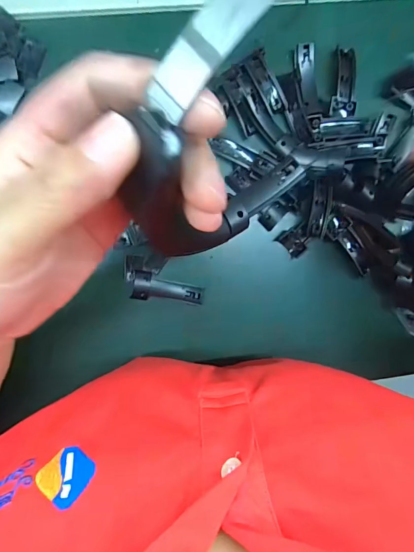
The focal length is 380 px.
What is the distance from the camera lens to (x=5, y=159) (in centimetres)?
12.3

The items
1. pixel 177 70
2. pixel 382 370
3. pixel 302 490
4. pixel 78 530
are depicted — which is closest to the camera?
pixel 78 530

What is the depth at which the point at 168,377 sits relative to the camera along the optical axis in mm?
240

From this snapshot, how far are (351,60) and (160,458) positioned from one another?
34.7 centimetres

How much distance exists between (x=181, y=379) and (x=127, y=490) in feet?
0.234

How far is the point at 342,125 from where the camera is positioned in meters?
0.340

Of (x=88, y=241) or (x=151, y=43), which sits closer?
(x=88, y=241)

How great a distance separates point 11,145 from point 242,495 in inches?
6.94

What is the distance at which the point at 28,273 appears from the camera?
0.128 m

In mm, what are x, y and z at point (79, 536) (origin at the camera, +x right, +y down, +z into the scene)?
(-54, 111, 164)

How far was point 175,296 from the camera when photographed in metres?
0.334

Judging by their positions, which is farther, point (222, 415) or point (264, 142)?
point (264, 142)

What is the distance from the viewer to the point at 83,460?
193 mm

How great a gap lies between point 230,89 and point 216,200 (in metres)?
0.241

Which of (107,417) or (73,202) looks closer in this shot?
(73,202)

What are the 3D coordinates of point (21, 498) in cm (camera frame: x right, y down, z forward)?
(-8.4, 10.1, 17.4)

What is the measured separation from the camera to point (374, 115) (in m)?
0.345

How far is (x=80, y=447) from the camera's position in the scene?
0.653ft

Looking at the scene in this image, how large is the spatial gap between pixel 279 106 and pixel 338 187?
87mm

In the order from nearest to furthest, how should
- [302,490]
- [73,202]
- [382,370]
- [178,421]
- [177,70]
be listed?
[73,202], [302,490], [178,421], [177,70], [382,370]

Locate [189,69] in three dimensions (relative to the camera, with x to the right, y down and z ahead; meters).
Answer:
(-0.015, -0.174, 0.325)

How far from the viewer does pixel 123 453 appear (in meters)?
0.196
